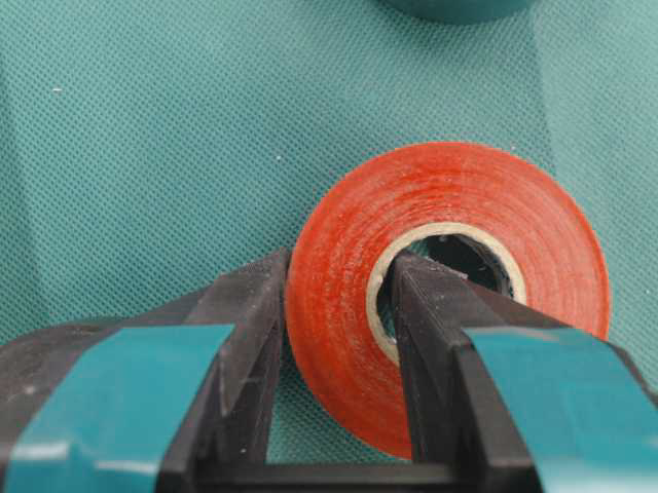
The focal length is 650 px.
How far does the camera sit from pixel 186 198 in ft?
0.54

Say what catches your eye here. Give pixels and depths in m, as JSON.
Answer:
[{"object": "red tape", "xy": [334, 272], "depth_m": 0.150}]

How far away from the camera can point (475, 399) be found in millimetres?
73

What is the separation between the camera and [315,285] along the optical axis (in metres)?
0.15

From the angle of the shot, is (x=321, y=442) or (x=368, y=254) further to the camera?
(x=321, y=442)

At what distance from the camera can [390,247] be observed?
14.9 cm

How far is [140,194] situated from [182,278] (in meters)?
0.02

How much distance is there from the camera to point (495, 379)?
76mm

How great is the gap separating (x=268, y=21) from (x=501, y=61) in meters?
0.06

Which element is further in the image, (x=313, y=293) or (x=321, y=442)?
(x=321, y=442)

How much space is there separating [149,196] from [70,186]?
20 mm

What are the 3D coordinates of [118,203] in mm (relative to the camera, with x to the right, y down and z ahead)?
(-50, -10, 164)

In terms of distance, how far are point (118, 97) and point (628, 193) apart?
0.13 m

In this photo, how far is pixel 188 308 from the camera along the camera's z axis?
102mm

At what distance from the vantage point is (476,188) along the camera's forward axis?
148 millimetres

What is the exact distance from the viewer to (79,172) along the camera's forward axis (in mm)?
165

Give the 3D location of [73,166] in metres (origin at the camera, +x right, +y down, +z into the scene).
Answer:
(-0.062, -0.019, 0.165)
